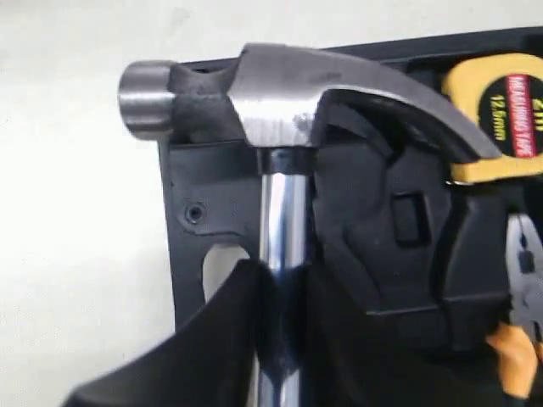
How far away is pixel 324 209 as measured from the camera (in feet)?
0.66

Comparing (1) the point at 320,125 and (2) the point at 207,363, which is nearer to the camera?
(2) the point at 207,363

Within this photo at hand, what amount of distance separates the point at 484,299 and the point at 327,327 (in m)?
0.15

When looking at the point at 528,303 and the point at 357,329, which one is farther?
the point at 528,303

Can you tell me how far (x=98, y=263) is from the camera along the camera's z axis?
225mm

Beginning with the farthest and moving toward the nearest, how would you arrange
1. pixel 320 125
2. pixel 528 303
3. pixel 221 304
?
pixel 528 303 > pixel 320 125 > pixel 221 304

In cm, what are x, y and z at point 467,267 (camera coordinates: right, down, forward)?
(9.3, 3.8, 19.8)

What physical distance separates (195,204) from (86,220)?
0.07 m

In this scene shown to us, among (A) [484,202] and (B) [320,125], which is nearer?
(B) [320,125]

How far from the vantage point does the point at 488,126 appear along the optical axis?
0.20 m

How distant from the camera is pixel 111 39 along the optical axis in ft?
0.77

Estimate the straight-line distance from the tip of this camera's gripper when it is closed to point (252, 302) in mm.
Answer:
26

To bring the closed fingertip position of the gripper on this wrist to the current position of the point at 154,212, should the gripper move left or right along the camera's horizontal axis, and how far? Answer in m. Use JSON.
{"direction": "left", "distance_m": 0.065}

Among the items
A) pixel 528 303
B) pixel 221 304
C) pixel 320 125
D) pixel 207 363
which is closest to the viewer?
pixel 207 363

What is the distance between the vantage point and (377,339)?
0.253ft

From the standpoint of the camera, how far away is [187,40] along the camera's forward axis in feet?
0.78

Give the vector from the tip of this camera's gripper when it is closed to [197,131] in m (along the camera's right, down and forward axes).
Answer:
(-0.023, -0.050, 0.002)

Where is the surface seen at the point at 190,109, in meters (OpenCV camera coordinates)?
(-0.022, -0.021, 0.115)

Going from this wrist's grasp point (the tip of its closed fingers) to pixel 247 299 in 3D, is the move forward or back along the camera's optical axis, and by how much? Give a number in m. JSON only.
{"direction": "back", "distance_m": 0.028}

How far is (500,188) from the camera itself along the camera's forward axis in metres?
0.20

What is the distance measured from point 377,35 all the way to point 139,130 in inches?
6.70

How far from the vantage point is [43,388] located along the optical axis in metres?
0.22

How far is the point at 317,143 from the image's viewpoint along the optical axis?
0.11 m

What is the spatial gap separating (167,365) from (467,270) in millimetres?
173

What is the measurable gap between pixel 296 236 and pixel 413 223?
11.8 cm

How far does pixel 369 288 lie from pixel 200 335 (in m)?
0.14

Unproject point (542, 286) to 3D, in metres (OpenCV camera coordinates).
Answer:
(0.128, 0.047, 0.198)
